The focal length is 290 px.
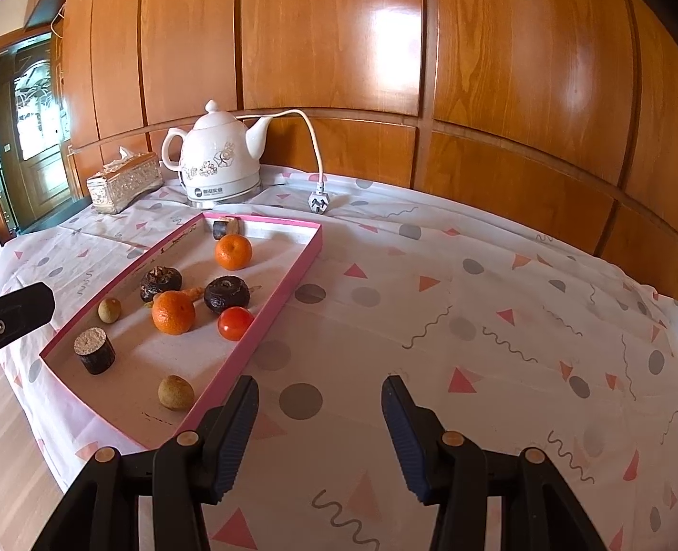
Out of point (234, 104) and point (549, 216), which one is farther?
point (234, 104)

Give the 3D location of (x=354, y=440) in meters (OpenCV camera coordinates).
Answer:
(0.012, 0.106, 0.170)

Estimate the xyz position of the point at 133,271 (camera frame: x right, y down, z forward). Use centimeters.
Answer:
(-23.3, -1.0, 27.5)

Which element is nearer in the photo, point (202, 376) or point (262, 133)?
point (202, 376)

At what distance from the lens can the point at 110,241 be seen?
1.287 feet

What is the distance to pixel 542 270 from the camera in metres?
0.333

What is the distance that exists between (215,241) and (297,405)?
0.265m

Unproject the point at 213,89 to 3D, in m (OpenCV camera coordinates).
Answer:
(-0.273, -0.432, 0.527)

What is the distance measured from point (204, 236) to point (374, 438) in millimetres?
340

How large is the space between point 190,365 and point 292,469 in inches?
4.58

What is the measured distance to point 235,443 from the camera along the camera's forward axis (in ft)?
0.249

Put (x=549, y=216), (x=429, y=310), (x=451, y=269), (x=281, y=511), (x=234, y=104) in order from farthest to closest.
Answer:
1. (x=234, y=104)
2. (x=549, y=216)
3. (x=451, y=269)
4. (x=429, y=310)
5. (x=281, y=511)

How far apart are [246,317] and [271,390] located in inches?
2.46

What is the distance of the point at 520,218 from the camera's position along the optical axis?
44.0 centimetres

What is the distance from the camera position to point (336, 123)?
48.8 cm

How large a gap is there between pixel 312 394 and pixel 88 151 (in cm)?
135.9

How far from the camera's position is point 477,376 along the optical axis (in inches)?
8.65

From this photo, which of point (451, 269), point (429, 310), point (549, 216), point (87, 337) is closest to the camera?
point (87, 337)

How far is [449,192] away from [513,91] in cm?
22.4

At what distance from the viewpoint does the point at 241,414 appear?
86 millimetres

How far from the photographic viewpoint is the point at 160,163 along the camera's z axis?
2.098 feet

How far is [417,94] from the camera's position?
1.337 ft

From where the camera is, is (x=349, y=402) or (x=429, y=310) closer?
(x=349, y=402)
